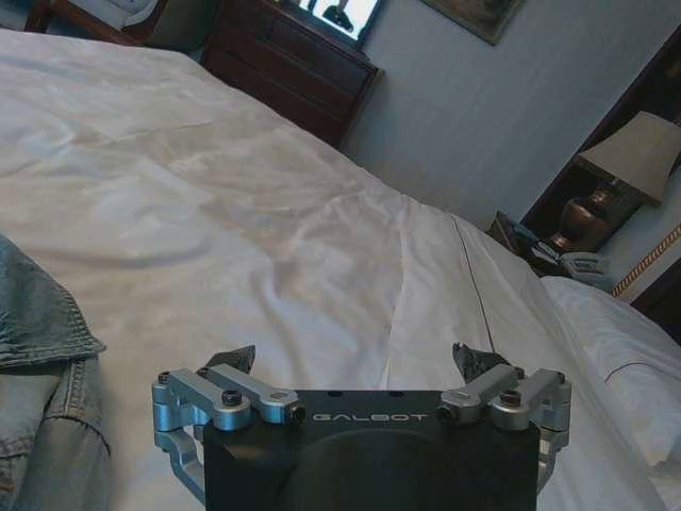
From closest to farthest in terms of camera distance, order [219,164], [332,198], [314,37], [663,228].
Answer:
[219,164], [332,198], [663,228], [314,37]

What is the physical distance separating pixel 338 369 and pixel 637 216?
2.171m

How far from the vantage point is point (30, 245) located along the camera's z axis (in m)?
0.490

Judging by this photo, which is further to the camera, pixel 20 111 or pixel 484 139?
pixel 484 139

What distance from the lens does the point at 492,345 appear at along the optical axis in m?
0.720

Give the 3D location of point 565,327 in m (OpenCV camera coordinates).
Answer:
(0.621, 0.189, 1.115)

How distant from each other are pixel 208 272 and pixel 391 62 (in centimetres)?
302.4

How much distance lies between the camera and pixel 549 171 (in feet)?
10.602

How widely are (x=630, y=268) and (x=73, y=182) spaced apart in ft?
7.155

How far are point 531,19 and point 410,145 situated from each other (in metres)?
1.175

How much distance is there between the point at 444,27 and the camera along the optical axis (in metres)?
2.990

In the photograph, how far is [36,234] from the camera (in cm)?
51.0

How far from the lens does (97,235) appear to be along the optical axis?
1.834 feet

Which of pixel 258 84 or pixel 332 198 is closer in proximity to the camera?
pixel 332 198

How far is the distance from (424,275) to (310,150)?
67.2cm

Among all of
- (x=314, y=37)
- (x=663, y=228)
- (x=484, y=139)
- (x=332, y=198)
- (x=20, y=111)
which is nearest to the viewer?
(x=20, y=111)

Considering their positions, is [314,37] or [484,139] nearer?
[314,37]

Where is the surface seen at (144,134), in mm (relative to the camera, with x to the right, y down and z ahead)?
(-379, -244, 821)

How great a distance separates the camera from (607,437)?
61.6 cm

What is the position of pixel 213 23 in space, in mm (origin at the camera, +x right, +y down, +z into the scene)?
(-835, -1597, 2824)

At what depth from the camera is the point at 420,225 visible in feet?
4.038

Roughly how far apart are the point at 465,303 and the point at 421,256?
205mm

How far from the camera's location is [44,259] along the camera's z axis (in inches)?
19.08
